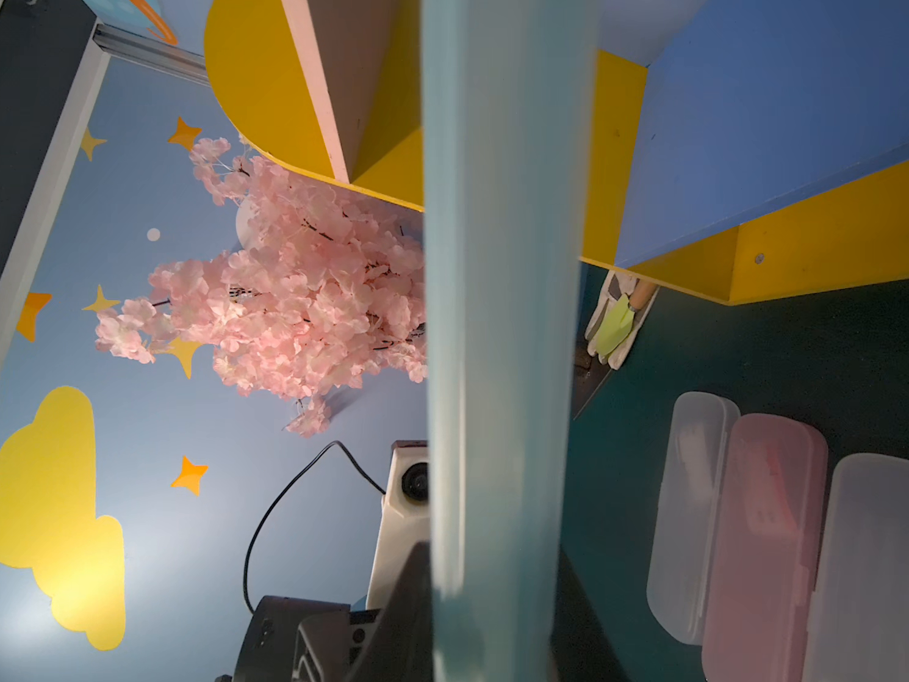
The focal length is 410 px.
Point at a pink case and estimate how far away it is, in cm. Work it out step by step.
Pixel: (776, 460)
Edges: (713, 562), (814, 576)
Apparent size = sqrt((814 - 713)^2 + (576 - 562)^2) = 102 px
Physical size ≈ 7.8 cm
Distance = focal length * physical size / apparent size = 410 * 7.8 / 102 = 31.4 cm
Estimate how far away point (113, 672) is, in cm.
65.0
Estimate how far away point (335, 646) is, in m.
0.187
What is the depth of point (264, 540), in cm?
71.2
